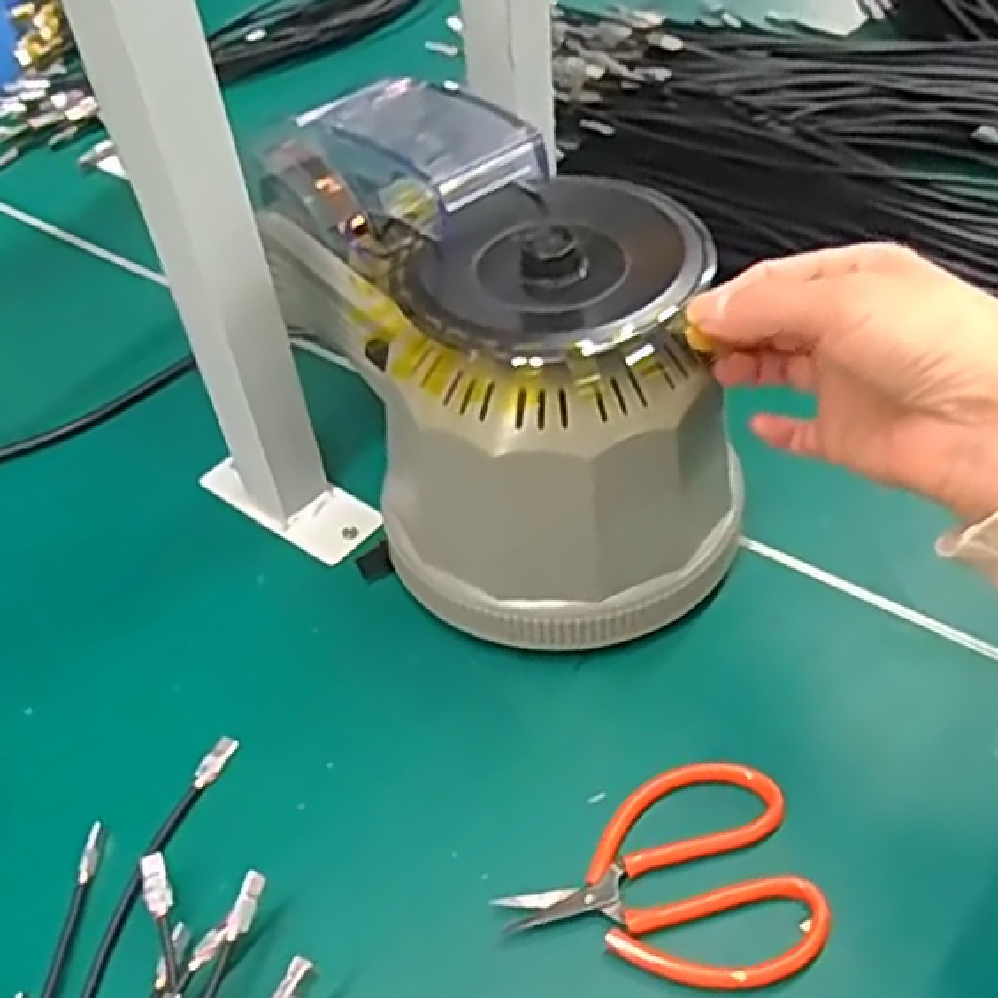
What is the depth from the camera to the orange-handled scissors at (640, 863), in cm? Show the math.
Edges: (492, 904), (830, 904)
Actual size across the view ≈ 12.3 cm
Apparent size = 830 − 492 = 338 px
Focal length ≈ 1050 px
Distance = focal length × actual size ÷ apparent size = 1050 × 12.3 ÷ 338 = 38.2 cm
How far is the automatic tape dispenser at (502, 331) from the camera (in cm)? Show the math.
Edges: (502, 109), (502, 647)
Actual size across the view ≈ 21.8 cm
Apparent size = 647 − 109 = 538 px
Distance = focal length × actual size ÷ apparent size = 1050 × 21.8 ÷ 538 = 42.5 cm
